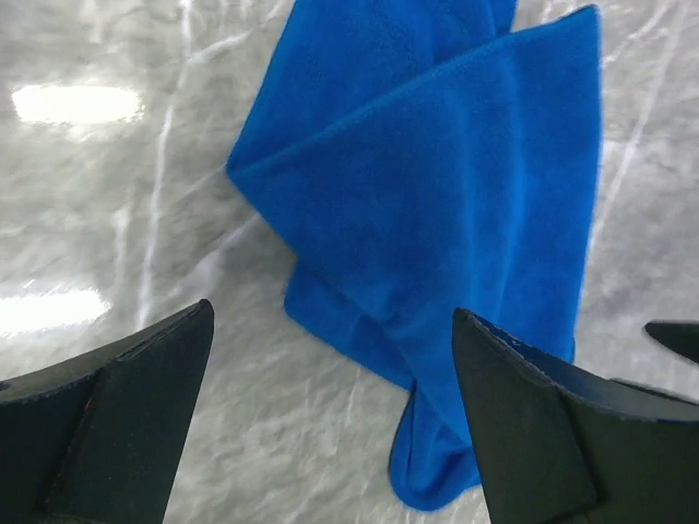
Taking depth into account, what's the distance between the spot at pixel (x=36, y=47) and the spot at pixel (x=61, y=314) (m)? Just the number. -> 0.109
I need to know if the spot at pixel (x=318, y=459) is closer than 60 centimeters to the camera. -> Yep.
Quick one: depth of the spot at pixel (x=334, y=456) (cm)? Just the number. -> 26.8
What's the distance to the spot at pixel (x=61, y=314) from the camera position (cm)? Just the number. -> 18.9
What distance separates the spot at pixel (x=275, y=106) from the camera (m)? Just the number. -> 0.198
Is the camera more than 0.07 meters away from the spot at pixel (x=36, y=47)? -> Yep.
